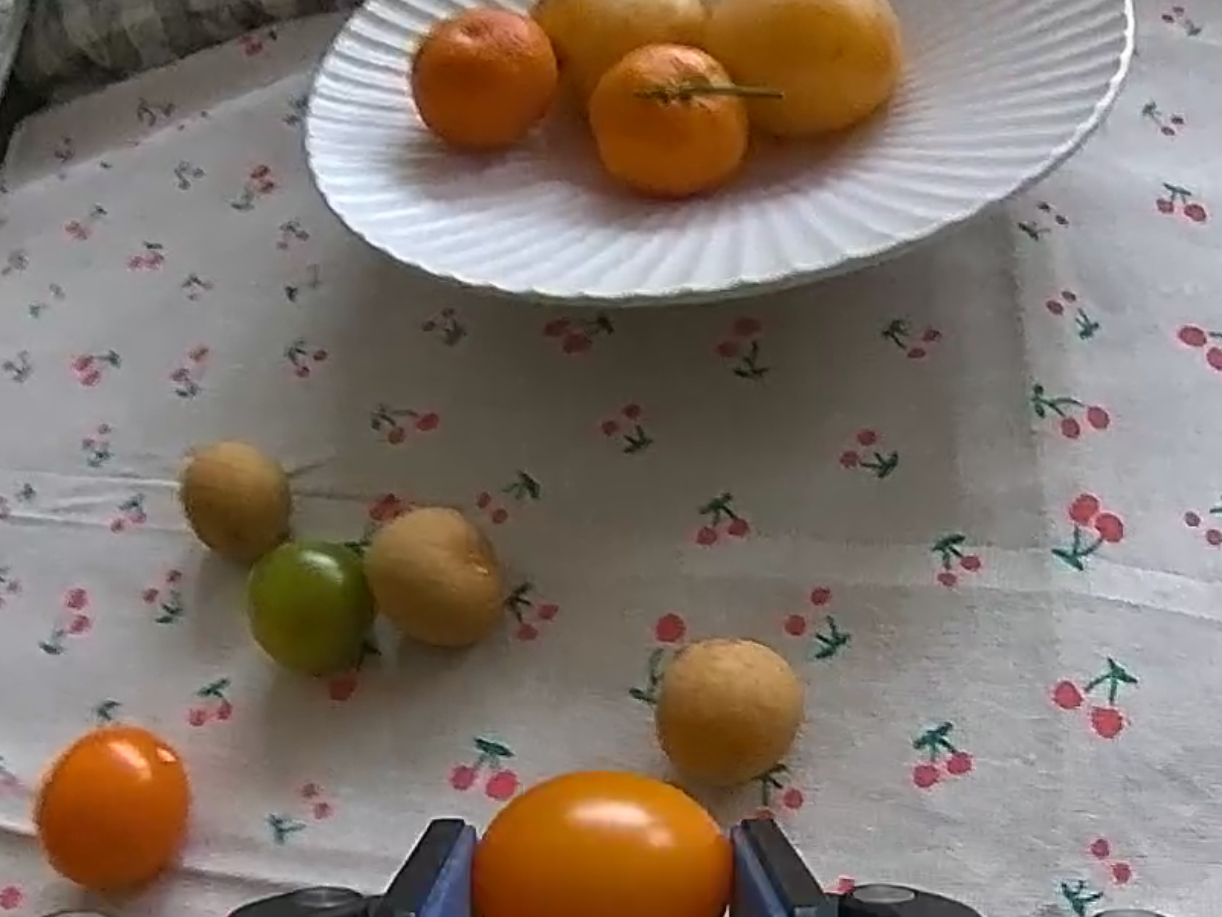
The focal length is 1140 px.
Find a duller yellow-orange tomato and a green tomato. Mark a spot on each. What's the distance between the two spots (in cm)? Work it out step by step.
Duller yellow-orange tomato: at (597, 875), depth ≈ 13.0 cm
Green tomato: at (308, 600), depth ≈ 22.3 cm
Gap across the image ≈ 6.6 cm
Depth gap = 22.3 − 13.0 = 9.3 cm
Straight-line distance = √(gap across the image² + depth gap²) = √(6.6² + 9.3²) = 11.4 cm
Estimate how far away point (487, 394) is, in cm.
26.5
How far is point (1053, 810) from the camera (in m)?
0.18
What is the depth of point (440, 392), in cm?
26.8
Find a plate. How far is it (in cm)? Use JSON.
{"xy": [1012, 8], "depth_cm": 25.2}
